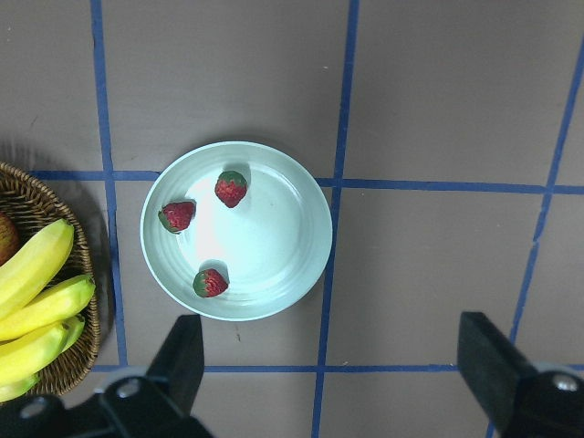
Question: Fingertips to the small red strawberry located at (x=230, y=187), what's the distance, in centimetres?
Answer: 27.7 centimetres

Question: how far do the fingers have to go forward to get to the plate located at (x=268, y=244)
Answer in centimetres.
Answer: 30.3 centimetres

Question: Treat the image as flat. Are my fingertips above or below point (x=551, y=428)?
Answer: above

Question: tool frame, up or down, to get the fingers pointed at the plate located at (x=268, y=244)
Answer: down

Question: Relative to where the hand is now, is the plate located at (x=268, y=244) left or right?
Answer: left

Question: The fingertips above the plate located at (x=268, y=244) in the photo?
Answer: no

